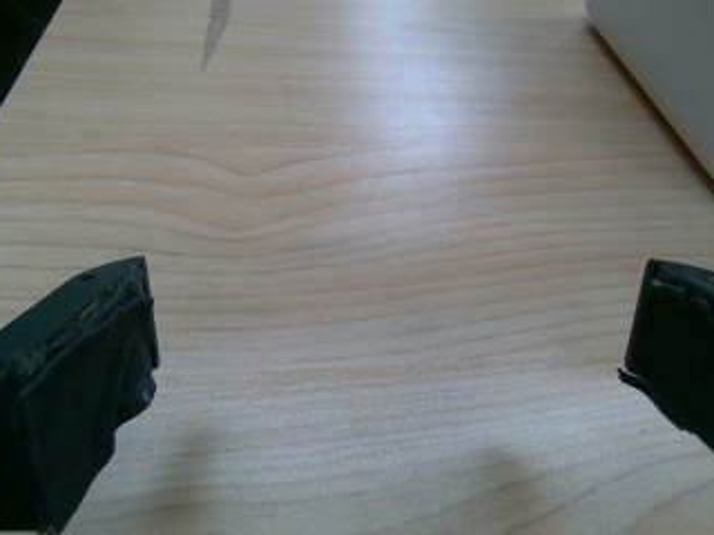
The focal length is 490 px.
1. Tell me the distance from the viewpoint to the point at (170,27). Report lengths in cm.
21.8 centimetres
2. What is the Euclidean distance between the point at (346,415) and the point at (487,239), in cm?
7.4 centimetres
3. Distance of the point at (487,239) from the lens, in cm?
15.6 centimetres
